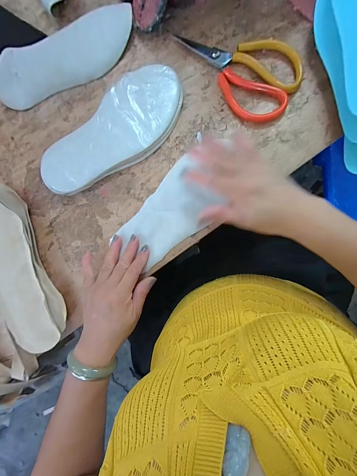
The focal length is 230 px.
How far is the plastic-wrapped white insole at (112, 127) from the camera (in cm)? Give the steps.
Edges: (54, 193), (176, 74)
Physical span ≈ 25.4 cm
Span in pixels = sqrt((176 - 54)^2 + (193 - 74)^2) = 170 px
Depth = focal length * physical span / span in pixels = 230 * 25.4 / 170 = 34.4 cm
